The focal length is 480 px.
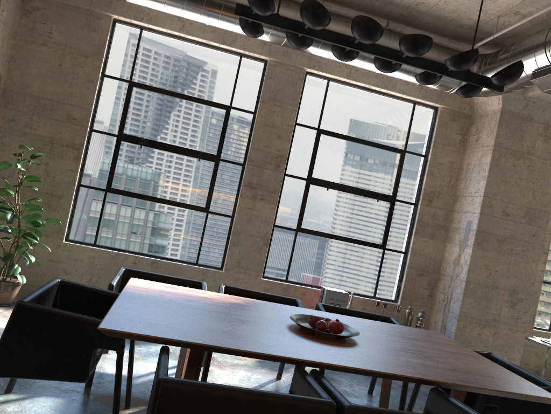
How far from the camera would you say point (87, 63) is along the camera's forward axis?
5215 mm

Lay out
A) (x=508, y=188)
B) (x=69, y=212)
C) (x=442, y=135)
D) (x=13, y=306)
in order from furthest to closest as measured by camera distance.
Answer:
(x=442, y=135)
(x=508, y=188)
(x=69, y=212)
(x=13, y=306)

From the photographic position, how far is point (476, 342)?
5532mm

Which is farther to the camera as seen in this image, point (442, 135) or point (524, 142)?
point (442, 135)

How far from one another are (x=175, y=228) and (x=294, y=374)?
3.45 metres

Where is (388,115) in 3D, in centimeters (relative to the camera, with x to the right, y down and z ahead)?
(141, -114, 595)

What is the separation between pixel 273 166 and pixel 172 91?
1433mm

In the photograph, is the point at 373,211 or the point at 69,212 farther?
the point at 373,211

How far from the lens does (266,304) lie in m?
3.40

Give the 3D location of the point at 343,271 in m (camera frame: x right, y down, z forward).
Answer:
(0.84, 0.80, 5.89)

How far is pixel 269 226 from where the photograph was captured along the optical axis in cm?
563

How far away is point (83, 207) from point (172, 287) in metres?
2.51

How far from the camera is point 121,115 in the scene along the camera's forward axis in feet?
17.6

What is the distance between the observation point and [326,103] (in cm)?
580

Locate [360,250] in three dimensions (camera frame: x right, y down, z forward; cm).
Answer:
(105, 54, 593)

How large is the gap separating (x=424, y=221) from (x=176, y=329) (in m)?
4.39

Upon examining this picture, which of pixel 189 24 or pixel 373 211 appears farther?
pixel 373 211

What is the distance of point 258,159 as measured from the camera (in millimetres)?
5586

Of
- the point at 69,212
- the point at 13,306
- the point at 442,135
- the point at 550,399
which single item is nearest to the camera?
the point at 550,399

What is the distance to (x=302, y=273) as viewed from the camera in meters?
5.79

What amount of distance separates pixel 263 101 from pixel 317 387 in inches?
161

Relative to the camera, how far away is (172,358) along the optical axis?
13.5 feet

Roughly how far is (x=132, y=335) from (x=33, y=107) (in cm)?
395
